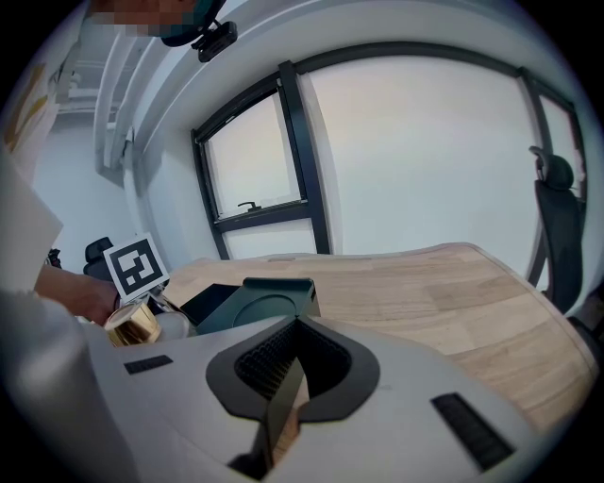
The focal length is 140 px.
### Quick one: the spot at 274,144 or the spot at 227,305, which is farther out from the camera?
spot at 274,144

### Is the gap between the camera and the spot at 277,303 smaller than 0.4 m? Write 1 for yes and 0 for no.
1

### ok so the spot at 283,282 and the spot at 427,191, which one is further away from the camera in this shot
spot at 427,191

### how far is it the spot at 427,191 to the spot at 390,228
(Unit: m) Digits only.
0.272

